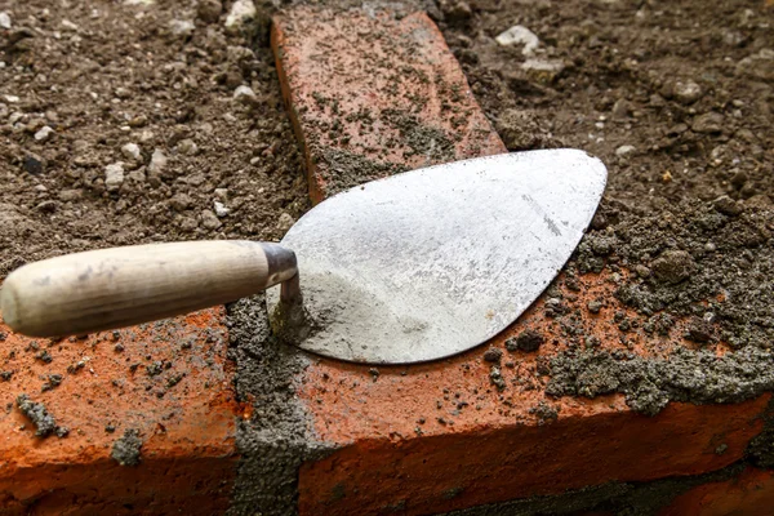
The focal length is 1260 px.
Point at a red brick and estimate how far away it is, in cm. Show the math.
Position in the image: (374, 96)
Edge pixels: (274, 47), (501, 152)
Size in the image = √((501 − 274)² + (152 − 47)²) = 250 px
Real size ≈ 13.5 cm
Distance = focal length × real size / size in the image = 1260 × 13.5 / 250 = 68.0 cm
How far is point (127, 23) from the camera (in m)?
0.740
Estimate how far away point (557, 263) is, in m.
0.601
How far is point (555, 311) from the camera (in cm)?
58.9
